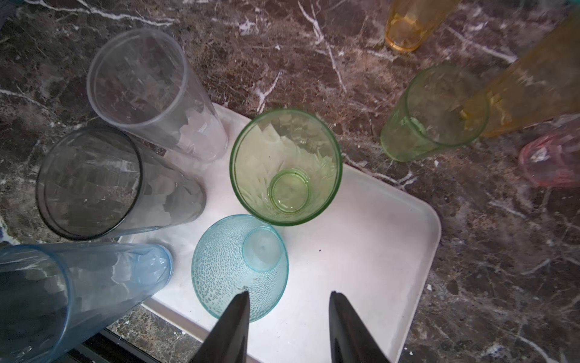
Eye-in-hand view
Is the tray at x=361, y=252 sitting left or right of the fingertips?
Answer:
For alignment with the tray at x=361, y=252, the direction of travel is right.
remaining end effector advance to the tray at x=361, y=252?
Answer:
Along the gripper's pointing direction, the tray at x=361, y=252 lies ahead of the fingertips by 144 mm.
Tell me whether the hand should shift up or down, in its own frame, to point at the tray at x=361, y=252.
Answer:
In the gripper's frame, the vertical direction toward the tray at x=361, y=252 is down.
